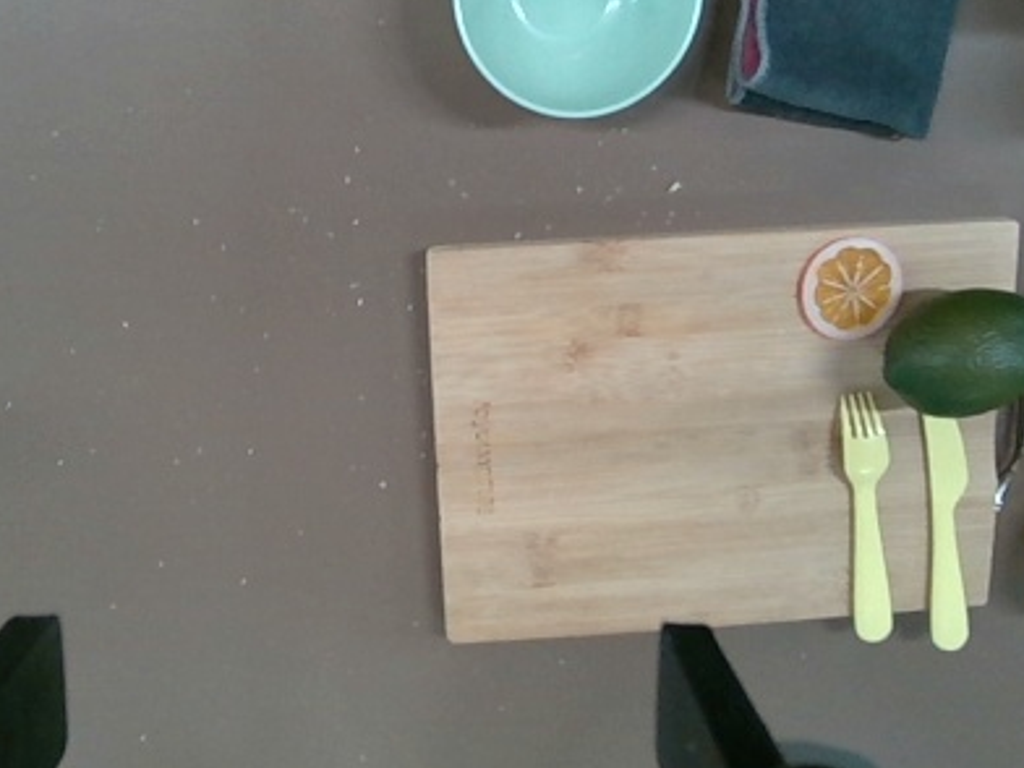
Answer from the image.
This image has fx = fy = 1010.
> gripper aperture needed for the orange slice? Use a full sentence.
From the image, the width of the orange slice is estimated at 2.2 inches.
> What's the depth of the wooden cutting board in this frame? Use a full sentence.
The distance from the camera to the wooden cutting board is 22.6 inches.
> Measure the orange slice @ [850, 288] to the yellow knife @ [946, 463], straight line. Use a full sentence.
Going straight from the orange slice @ [850, 288] to the yellow knife @ [946, 463] covers 4.9 inches.
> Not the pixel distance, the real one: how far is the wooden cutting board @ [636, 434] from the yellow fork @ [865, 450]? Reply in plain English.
Straight-line distance, the wooden cutting board @ [636, 434] to the yellow fork @ [865, 450]: 5.1 inches.
